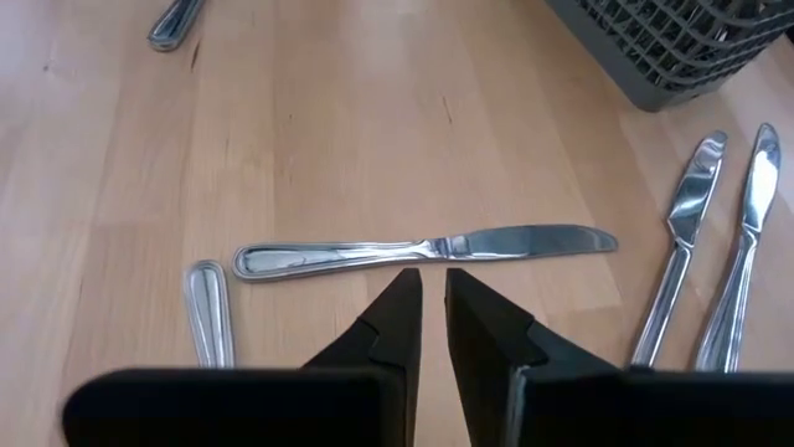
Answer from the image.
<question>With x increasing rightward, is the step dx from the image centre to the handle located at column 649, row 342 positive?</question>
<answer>yes</answer>
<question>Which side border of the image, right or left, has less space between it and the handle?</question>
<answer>right</answer>
